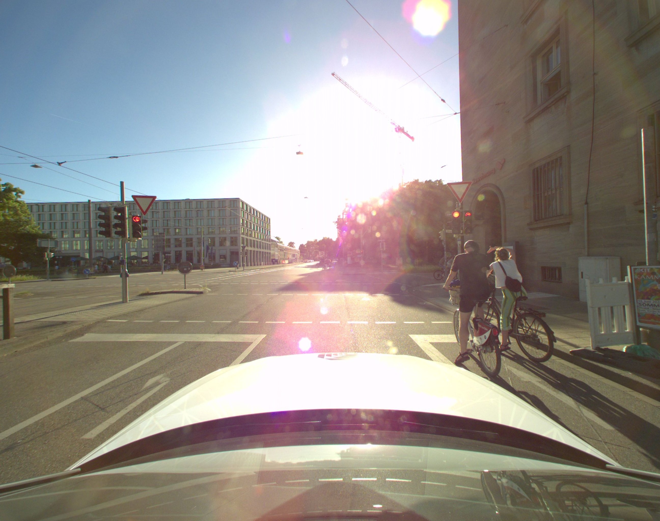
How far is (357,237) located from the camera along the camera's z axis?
48817 mm

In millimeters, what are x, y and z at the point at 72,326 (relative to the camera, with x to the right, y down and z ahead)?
(-6192, 1571, 5844)

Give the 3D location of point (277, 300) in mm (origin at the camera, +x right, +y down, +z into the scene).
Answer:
(-2219, 1597, 9625)

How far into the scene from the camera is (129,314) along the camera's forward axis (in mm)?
7336

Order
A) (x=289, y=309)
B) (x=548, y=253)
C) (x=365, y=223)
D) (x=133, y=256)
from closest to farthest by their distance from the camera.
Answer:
1. (x=289, y=309)
2. (x=548, y=253)
3. (x=365, y=223)
4. (x=133, y=256)

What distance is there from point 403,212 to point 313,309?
122ft

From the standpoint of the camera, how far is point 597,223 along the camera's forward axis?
23.1ft

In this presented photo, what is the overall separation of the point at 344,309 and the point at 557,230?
7.67 m

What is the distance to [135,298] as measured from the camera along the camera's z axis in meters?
10.5

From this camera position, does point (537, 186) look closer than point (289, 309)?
No

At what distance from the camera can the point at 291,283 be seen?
17.1m

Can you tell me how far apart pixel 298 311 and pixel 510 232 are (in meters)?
9.56

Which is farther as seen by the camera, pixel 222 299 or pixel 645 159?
pixel 222 299

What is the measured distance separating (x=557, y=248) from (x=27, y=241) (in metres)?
60.9

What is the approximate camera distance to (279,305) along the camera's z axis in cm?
862

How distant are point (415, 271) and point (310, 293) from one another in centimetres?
1525

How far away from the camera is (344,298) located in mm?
10299

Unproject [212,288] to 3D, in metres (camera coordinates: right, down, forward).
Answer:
(-6.82, 1.63, 13.76)

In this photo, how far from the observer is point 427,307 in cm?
805

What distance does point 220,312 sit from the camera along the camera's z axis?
7.51 m

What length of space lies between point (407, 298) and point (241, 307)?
637cm

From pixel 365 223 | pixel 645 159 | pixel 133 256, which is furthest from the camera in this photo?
pixel 133 256

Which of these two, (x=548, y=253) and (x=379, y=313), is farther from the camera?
(x=548, y=253)
